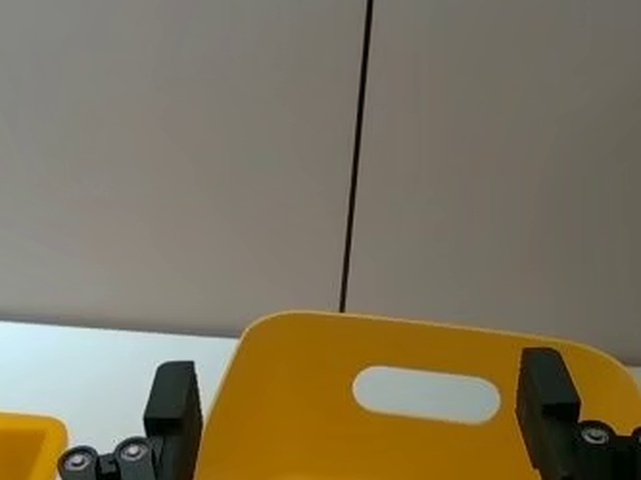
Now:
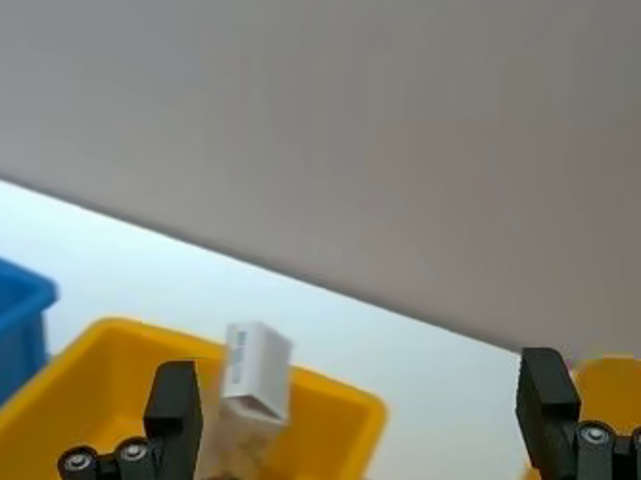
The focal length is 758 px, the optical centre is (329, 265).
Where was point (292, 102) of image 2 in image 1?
out of view
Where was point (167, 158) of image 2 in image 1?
out of view
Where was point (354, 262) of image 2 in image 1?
[24, 285]
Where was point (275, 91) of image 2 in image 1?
out of view
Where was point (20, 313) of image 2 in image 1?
out of view
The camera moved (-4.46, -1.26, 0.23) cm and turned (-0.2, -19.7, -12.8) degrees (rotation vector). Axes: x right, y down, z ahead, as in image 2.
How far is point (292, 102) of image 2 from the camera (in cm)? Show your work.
Same point in image 1: out of view, so can't triangulate
Estimated depth ≈ 56.3 cm
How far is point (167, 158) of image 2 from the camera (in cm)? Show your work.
Same point in image 1: out of view, so can't triangulate
Estimated depth ≈ 64.0 cm
